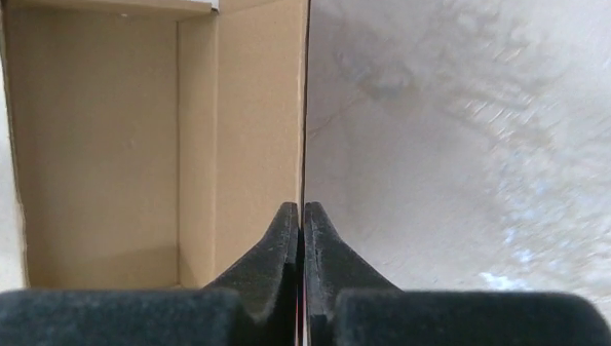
Prompt: Estimate how far from the lens the spot at (21, 93) is.
Response: approx. 20.1 cm

Prompt: Estimate how far from the lens the spot at (593, 300) is.
Response: approx. 24.5 cm

Prompt: Estimate how far from the lens the spot at (94, 168) is.
Response: approx. 22.9 cm

Prompt: Estimate how far from the lens the spot at (203, 155) is.
Response: approx. 23.5 cm

